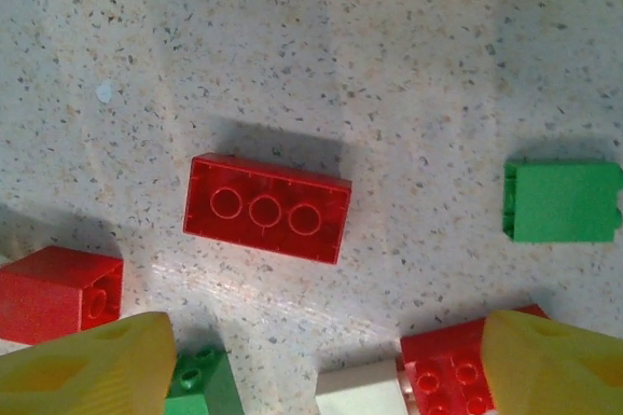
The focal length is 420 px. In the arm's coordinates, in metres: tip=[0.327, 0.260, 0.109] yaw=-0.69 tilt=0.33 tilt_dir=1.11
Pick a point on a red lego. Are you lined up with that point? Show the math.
Red lego: at (251, 204)
Where the gripper would land: (342, 240)
Gap right in the image ≈ -0.036 m
Gap up in the image ≈ 0.014 m
Image right, in the arm's axes = (cos(yaw), sin(yaw)) = (cos(-0.69), sin(-0.69)) = (0.771, -0.637)
Image up, in the arm's axes = (-sin(yaw), cos(yaw)) = (0.637, 0.771)
Move = gap right × image right + gap up × image up = -0.036 × (0.771, -0.637) + 0.014 × (0.637, 0.771) = (-0.019, 0.034) m
Goal = tip + move = (0.327, 0.260) + (-0.019, 0.034) = (0.308, 0.294) m
Length of the move = √((-0.019)² + 0.034²) = 0.039 m
Lined up (within 0.02 m)? 0.039 ≥ 0.02, so no
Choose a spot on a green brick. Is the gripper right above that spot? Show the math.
Green brick: at (558, 202)
Where the gripper would land: (342, 240)
Gap right in the image ≈ 0.084 m
Gap up in the image ≈ 0.013 m
Image right, in the arm's axes = (cos(yaw), sin(yaw)) = (cos(-0.69), sin(-0.69)) = (0.771, -0.637)
Image up, in the arm's axes = (-sin(yaw), cos(yaw)) = (0.637, 0.771)
Move = gap right × image right + gap up × image up = 0.084 × (0.771, -0.637) + 0.013 × (0.637, 0.771) = (0.073, -0.043) m
Goal = tip + move = (0.327, 0.260) + (0.073, -0.043) = (0.400, 0.217) m
Length of the move = √(0.073² + (-0.043)²) = 0.085 m
Lined up (within 0.02 m)? 0.085 ≥ 0.02, so no
